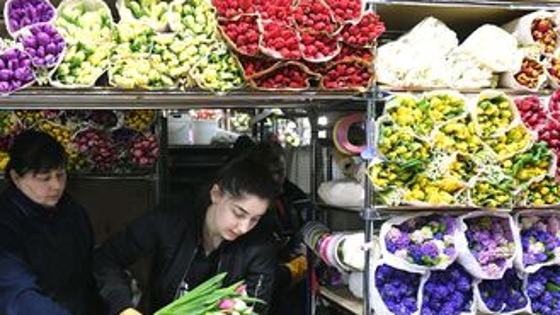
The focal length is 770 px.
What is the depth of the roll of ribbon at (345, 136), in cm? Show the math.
Opposite edges: (349, 113), (349, 155)
Physical size ≈ 18.6 cm
Apparent size = 155 − 113 = 42 px
Depth = focal length × physical size / apparent size = 770 × 18.6 / 42 = 341.0 cm
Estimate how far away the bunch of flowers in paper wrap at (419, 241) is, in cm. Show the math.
Opposite edges: (381, 242), (456, 242)
Physical size ≈ 30.1 cm
Apparent size = 456 − 381 = 75 px
Depth = focal length × physical size / apparent size = 770 × 30.1 / 75 = 309.0 cm
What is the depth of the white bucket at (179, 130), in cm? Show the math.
Opposite edges: (180, 115), (180, 145)
Physical size ≈ 24.5 cm
Apparent size = 145 − 115 = 30 px
Depth = focal length × physical size / apparent size = 770 × 24.5 / 30 = 628.8 cm
